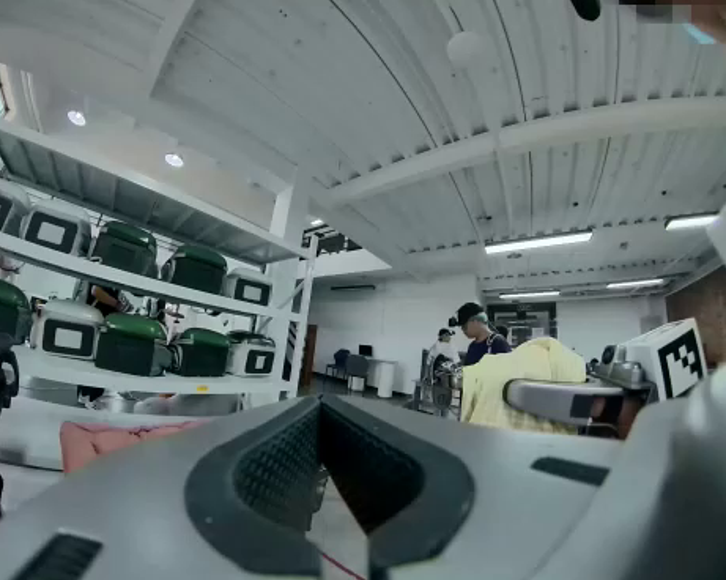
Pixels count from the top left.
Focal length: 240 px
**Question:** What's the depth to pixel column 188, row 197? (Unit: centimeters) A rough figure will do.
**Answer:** 87

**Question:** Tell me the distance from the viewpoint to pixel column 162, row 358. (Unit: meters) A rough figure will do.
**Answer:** 0.83

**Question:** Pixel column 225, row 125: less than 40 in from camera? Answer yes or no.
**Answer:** no

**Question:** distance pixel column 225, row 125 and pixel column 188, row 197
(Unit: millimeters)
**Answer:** 1167

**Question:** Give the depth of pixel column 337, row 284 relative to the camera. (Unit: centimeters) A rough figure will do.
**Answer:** 580

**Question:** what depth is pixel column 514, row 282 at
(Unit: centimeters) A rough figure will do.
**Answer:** 508

